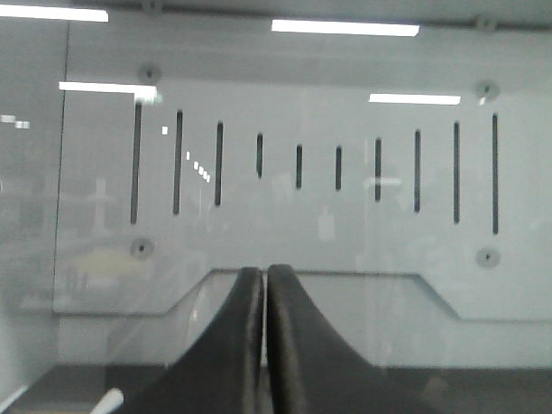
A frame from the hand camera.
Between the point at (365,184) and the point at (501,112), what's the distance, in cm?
39.5 cm
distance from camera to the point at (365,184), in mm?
1104 mm
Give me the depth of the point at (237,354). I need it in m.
0.077 m
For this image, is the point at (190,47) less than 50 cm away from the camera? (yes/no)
no
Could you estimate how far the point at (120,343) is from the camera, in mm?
1072 mm
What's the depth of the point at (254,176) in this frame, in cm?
108.1 cm
